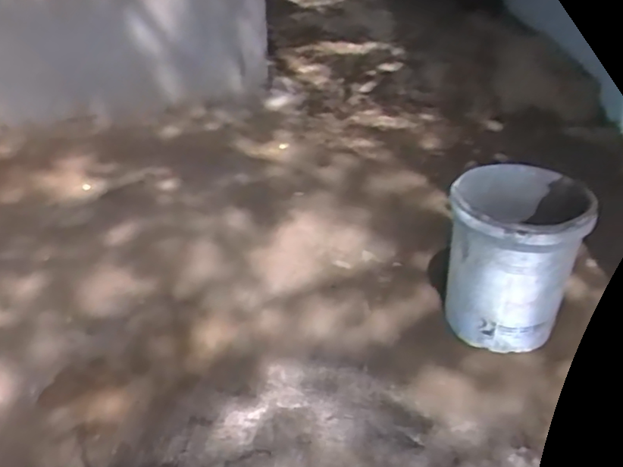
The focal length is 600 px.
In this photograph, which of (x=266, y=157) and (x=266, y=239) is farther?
(x=266, y=157)

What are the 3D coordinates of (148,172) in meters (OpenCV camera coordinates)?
(-0.585, -0.219, 2.174)

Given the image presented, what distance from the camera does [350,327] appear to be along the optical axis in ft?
4.71

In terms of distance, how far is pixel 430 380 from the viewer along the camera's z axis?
1.32 m

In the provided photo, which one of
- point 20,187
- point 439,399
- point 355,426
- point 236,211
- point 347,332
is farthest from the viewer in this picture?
point 20,187

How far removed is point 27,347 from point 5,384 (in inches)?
4.60

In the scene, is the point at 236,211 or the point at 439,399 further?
the point at 236,211

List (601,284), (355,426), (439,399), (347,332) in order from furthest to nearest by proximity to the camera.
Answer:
1. (601,284)
2. (347,332)
3. (439,399)
4. (355,426)

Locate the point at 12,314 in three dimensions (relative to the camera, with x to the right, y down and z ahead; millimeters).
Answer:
(-758, 207, 1532)

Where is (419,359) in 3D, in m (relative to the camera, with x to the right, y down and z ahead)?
(0.244, 0.285, 1.364)

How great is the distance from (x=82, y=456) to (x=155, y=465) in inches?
6.39

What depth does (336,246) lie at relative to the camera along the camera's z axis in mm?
1757

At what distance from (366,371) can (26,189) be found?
1.44 m

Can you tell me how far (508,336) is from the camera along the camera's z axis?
1.37 meters

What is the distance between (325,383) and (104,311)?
2.083ft

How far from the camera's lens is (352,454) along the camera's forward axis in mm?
1087

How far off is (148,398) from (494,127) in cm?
174.2

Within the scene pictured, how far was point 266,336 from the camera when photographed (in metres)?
1.44

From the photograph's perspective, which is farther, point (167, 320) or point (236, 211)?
point (236, 211)

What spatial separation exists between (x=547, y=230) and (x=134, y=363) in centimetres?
92.3

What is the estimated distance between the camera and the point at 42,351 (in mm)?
1381

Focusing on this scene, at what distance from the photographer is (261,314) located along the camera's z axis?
1.51m

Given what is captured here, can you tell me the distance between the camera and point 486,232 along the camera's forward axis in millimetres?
1239
